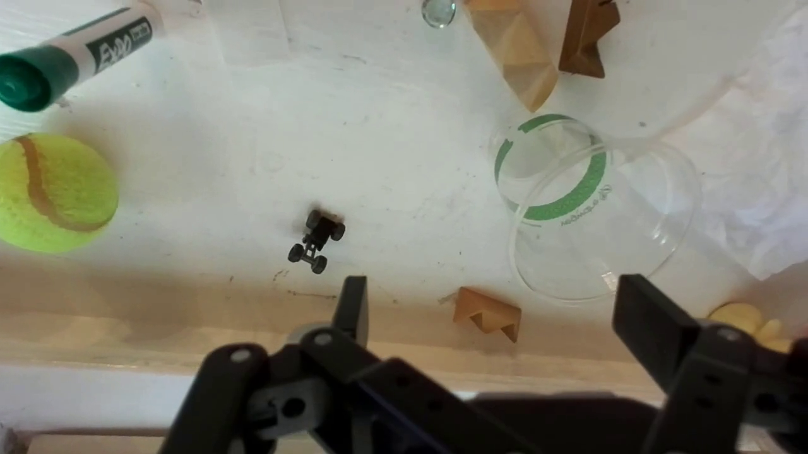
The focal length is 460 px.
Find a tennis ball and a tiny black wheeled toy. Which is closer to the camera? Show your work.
Tennis ball: pixel (53, 195), depth ~ 22.8 cm
Tiny black wheeled toy: pixel (317, 239), depth ~ 31.2 cm
Comparison: 22.8 < 31.2
Answer: tennis ball
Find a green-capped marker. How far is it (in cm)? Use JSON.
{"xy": [76, 60], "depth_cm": 16.3}
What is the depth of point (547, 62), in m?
0.257
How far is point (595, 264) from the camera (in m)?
0.385
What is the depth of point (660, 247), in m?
0.385
